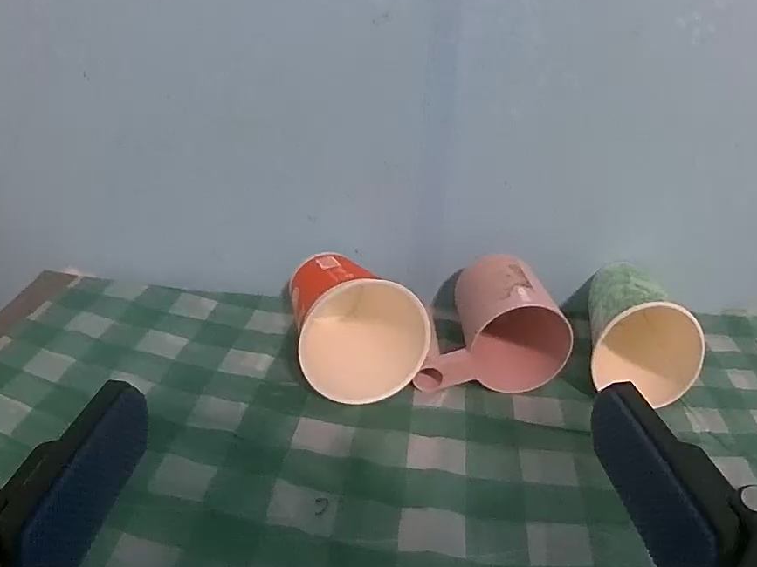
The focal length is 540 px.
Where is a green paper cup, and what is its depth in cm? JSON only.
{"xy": [649, 342], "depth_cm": 37.6}
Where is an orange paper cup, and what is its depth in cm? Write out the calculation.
Pixel: (362, 331)
Opposite edges: (320, 393), (379, 277)
Size in pixels = √((379 − 320)² + (393 − 277)²) = 130 px
Real size ≈ 8.5 cm
Distance from the camera = focal length × real size / size in pixels = 540 × 8.5 / 130 = 35.3 cm
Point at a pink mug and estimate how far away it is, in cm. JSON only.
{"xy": [518, 334], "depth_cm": 39.3}
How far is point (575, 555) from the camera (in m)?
0.23
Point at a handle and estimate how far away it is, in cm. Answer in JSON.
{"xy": [445, 370], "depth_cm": 35.4}
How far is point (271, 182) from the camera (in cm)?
43.0
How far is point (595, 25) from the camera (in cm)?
37.1
